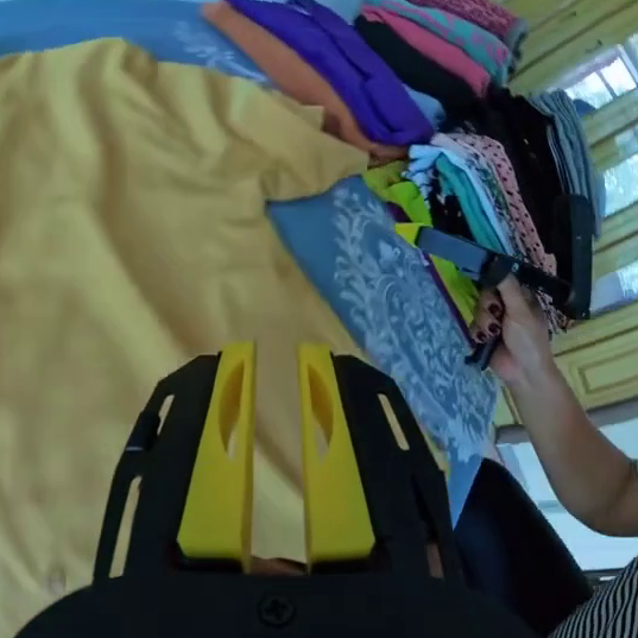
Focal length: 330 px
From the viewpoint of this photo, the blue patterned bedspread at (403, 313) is 529mm away.
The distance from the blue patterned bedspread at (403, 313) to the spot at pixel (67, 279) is 456mm.
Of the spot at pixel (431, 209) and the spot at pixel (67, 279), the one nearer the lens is the spot at pixel (67, 279).
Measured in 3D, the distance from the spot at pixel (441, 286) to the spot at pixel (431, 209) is 151mm.
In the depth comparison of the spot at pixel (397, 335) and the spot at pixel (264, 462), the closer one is the spot at pixel (264, 462).
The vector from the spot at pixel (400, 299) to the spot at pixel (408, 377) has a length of 130mm.
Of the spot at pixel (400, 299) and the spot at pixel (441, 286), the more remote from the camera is the spot at pixel (441, 286).
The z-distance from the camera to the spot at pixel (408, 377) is 476mm.
